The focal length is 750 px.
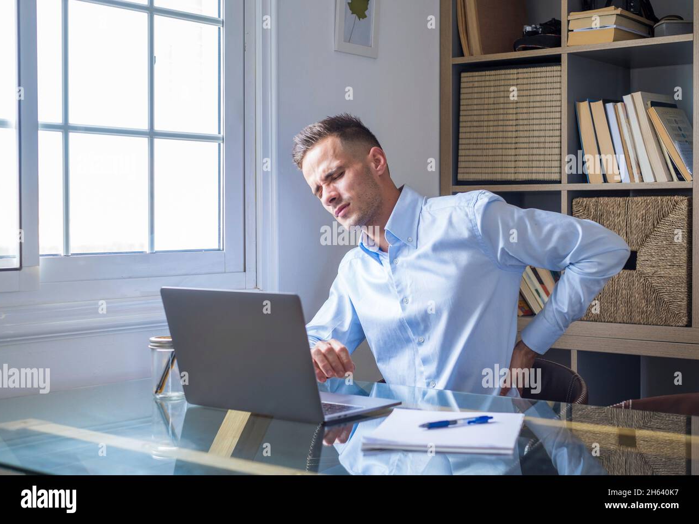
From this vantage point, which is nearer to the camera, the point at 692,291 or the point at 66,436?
the point at 66,436

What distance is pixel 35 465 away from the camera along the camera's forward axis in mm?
1042

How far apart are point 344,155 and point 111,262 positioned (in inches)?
25.2

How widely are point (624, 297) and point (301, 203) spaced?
106cm

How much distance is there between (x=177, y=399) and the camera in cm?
143

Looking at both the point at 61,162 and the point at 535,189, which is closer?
the point at 61,162

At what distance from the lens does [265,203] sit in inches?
84.3

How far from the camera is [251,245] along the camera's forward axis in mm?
2149

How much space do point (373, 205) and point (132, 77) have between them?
2.24 feet

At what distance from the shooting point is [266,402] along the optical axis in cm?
124

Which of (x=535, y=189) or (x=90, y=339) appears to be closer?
(x=90, y=339)

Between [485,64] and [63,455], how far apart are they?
2122mm

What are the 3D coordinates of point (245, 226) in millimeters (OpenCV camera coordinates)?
(-297, -101, 2139)

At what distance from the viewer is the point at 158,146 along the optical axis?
1.93m

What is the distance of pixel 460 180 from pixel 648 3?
2.75ft

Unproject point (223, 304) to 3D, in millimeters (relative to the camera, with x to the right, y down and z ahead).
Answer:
(-207, 70, 1232)

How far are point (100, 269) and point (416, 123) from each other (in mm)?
1248

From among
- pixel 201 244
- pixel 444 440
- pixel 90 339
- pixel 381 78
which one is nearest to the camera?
pixel 444 440

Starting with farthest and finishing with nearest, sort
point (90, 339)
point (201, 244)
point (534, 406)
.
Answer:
1. point (201, 244)
2. point (90, 339)
3. point (534, 406)

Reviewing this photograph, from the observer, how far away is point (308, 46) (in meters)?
2.21

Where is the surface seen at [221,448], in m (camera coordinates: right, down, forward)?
(-0.18, 0.27, 1.07)

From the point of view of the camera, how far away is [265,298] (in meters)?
1.17

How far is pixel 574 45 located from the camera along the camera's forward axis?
245 centimetres
